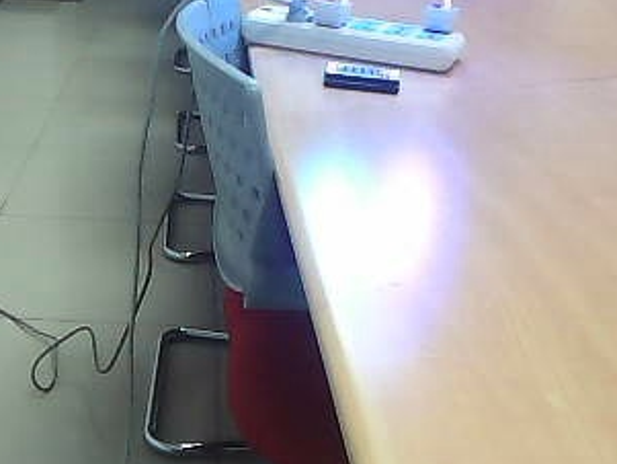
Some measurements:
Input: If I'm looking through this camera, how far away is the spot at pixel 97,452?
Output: 1.66 m
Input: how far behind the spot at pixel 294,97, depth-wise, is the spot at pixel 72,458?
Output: 0.62 m
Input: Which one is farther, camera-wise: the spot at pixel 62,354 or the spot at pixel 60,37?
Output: the spot at pixel 60,37
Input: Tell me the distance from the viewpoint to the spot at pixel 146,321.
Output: 2.14 m
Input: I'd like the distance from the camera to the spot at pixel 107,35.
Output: 5.03 m
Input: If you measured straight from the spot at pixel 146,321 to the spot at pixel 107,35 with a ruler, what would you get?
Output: 3.22 m
